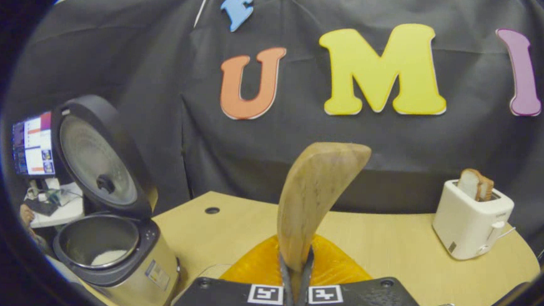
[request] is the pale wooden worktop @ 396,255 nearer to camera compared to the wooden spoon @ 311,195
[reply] nope
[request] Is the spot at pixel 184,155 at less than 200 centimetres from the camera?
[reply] yep
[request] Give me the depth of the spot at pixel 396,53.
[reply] approx. 44.4 centimetres
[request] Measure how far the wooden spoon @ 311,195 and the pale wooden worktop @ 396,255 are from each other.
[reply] approx. 43.7 centimetres
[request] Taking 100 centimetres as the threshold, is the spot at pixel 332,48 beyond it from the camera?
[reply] nope
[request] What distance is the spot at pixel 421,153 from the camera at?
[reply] approx. 45.5 centimetres
